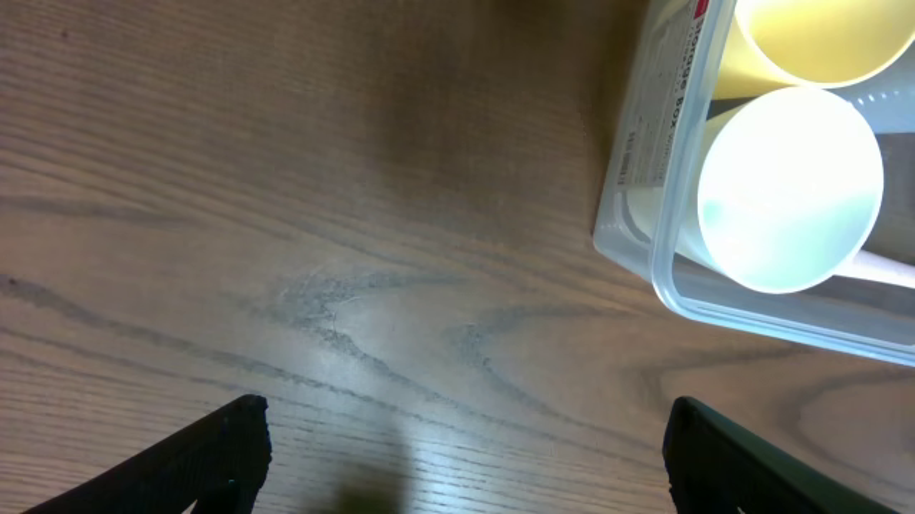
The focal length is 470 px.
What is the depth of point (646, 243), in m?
0.193
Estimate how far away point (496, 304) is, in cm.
26.3
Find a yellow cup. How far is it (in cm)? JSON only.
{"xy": [821, 43], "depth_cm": 19.3}
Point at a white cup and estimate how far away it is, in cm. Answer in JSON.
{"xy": [787, 193], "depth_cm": 18.4}
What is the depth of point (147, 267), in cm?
24.1
